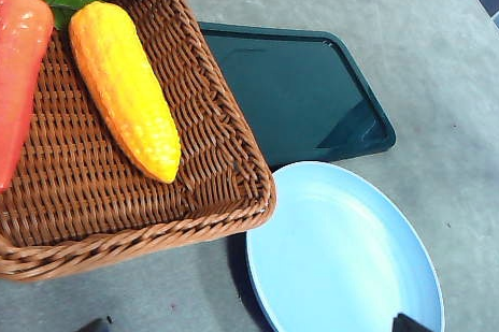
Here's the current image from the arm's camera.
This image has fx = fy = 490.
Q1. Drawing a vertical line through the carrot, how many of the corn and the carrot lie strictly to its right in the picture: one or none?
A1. one

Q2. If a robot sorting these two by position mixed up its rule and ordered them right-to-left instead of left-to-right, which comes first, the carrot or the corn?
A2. the corn

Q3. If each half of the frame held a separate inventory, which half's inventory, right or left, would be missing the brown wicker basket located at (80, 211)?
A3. right

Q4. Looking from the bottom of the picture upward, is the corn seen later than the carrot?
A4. no

